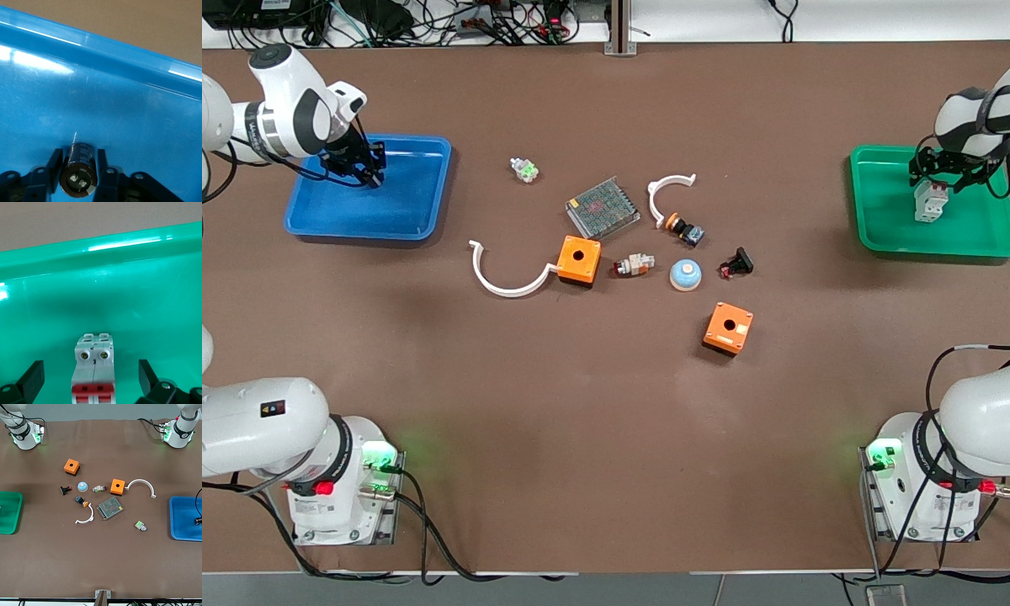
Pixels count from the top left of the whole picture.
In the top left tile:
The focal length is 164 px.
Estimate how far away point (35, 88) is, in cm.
15.7
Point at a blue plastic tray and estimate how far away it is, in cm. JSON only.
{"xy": [17, 105], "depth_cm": 15.9}
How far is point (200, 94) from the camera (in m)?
0.152
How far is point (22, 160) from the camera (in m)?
0.167
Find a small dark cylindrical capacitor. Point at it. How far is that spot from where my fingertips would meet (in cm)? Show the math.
Where the fingertips would meet: at (79, 164), depth: about 16.4 cm
Small dark cylindrical capacitor: at (79, 170), depth: about 12.7 cm
Forward = object depth - fingertip depth = 12.7 - 16.4 = -3.7 cm
Right of the fingertips: about 0.3 cm
Down from the fingertips: about -0.9 cm
Total distance = sqrt(forward^2 + right^2 + down^2) = sqrt((-3.7)^2 + 0.3^2 + (-0.9)^2) = 3.8 cm
